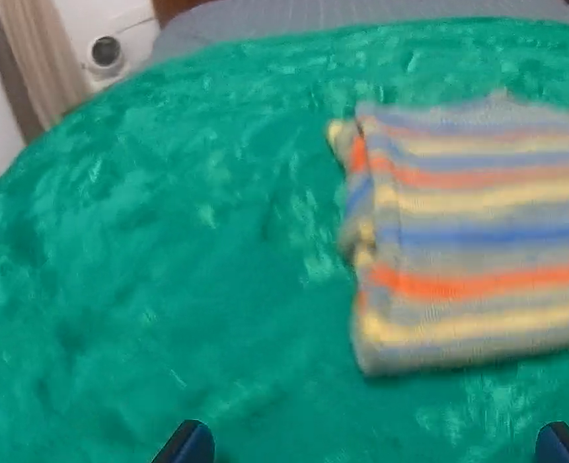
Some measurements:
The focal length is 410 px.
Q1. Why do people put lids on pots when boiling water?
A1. A lid traps heat, so the water boils faster.

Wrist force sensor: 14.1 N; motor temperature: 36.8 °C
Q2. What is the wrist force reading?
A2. The wrist force sensor reads 14.1 N.

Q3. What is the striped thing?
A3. A folded knit garment or cloth

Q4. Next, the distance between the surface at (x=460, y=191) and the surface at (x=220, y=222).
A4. 5.3 inches

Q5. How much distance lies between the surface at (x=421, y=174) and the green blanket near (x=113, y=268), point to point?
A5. Best guess: 7.3 inches.

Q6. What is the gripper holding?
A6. Nothing

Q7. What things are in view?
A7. Green blanket, folded striped knit, white object with a dark round front, curtain, gripper tips

